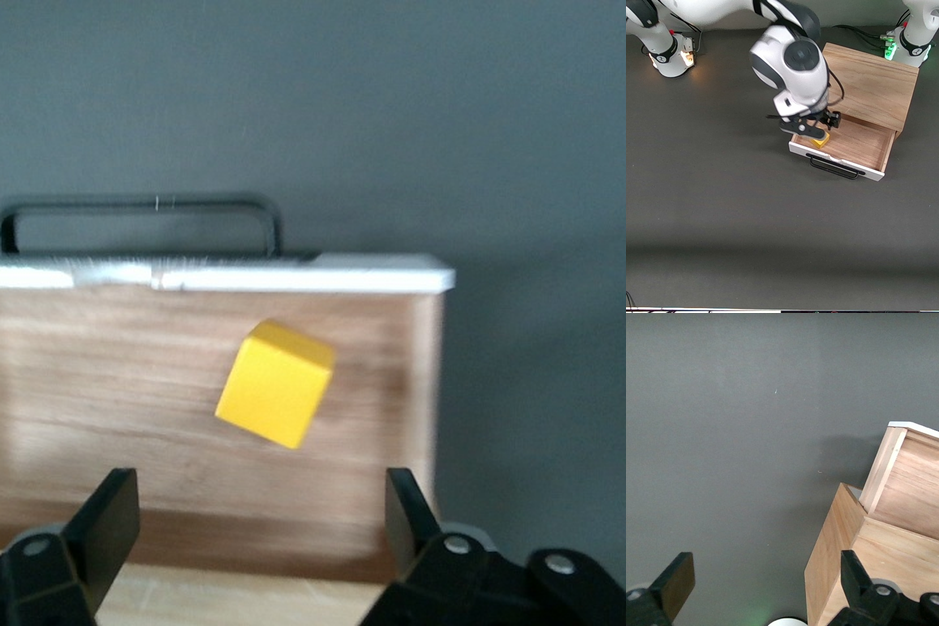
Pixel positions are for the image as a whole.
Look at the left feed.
Prompt: How wide do my fingers need to spread to hold the block at (275, 384)?
(a) 3 in
(b) 2 in
Response: b

Prompt: Camera-to-block at (275, 384) range?
(a) 10 in
(b) 20 in
Response: a

